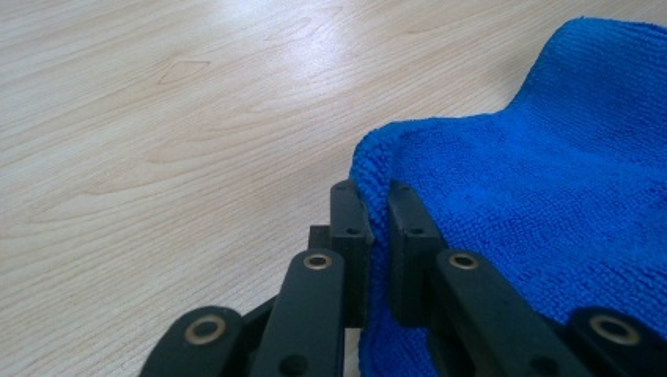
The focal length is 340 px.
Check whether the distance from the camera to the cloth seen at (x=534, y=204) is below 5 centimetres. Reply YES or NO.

NO

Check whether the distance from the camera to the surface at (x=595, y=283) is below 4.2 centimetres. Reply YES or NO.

NO

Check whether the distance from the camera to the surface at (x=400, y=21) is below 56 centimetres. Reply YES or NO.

YES

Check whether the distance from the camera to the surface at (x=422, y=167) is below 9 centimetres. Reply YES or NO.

NO

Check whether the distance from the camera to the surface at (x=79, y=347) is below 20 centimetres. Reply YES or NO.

YES

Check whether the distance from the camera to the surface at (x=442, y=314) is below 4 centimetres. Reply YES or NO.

NO

